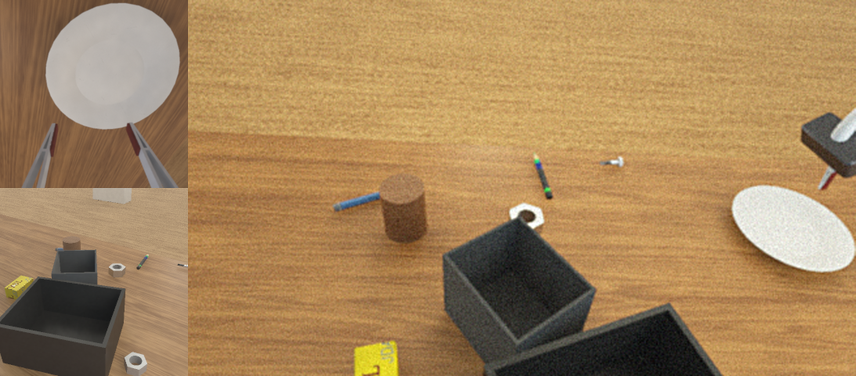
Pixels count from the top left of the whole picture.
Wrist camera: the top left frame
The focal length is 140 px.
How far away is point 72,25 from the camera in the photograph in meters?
0.136

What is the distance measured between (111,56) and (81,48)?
1.40 inches

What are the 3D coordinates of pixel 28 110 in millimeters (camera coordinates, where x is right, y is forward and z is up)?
(-95, 198, -25)

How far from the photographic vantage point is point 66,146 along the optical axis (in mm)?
239

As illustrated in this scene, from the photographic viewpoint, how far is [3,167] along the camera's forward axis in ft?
0.834

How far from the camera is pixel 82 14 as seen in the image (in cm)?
13.3

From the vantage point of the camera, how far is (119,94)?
0.193 metres

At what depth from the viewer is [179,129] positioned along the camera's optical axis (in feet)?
0.776

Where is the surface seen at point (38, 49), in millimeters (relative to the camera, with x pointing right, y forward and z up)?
(-64, 159, 51)

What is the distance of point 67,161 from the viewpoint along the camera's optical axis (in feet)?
0.845

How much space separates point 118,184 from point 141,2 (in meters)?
0.321

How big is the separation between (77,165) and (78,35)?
0.751ft

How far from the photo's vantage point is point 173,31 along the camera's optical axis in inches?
6.45

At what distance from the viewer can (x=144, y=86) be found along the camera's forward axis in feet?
0.613

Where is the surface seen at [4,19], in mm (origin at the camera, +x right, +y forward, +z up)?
(-94, 142, 78)
